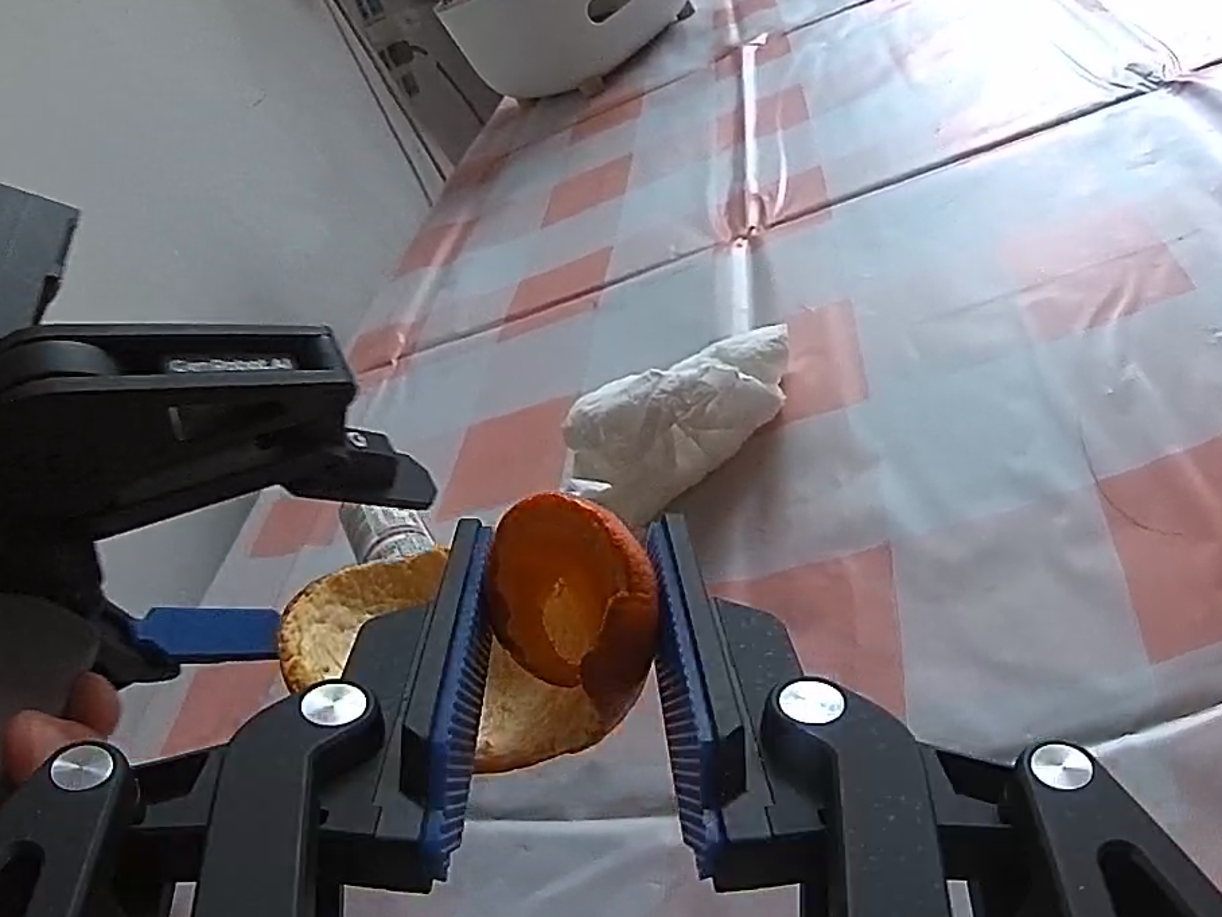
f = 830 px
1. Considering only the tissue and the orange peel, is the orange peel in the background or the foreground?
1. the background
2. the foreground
2
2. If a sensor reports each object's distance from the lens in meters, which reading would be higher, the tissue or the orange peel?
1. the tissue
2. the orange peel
1
